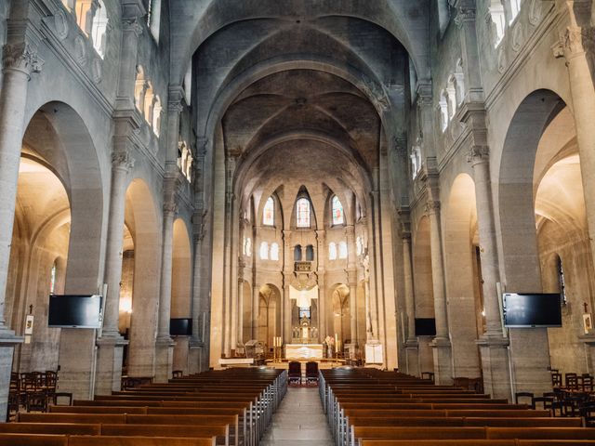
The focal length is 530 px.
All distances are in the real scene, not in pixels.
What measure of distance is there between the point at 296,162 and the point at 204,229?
19.7m

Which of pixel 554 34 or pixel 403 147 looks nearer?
pixel 554 34

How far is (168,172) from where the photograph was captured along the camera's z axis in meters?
19.7

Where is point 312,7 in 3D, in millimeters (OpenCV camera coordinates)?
(680, -9547, 23688)

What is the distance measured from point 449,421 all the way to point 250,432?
3645 mm

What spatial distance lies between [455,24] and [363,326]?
31.8m

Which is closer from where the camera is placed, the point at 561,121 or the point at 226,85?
the point at 561,121

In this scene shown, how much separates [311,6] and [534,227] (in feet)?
50.4

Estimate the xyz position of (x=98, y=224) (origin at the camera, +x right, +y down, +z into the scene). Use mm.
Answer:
(-5135, 36, 13750)

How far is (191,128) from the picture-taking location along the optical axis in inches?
987

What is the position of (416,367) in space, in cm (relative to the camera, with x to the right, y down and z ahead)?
(519, 633, 2338)

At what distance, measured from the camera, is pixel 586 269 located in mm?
22719

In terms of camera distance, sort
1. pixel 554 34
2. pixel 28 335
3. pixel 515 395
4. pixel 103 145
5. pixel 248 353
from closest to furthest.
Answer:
pixel 554 34 → pixel 515 395 → pixel 103 145 → pixel 28 335 → pixel 248 353

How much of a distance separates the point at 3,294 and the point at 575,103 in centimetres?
992

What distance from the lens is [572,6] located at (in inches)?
348

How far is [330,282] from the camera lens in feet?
159

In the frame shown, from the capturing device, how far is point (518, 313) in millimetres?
11961

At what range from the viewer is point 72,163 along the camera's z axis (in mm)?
13672

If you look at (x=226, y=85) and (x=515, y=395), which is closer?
(x=515, y=395)

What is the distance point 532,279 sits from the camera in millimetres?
12688

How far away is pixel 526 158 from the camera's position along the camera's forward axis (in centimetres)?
1300

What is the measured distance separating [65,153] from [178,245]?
10628 mm

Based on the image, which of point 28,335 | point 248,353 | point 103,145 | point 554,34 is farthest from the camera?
point 248,353
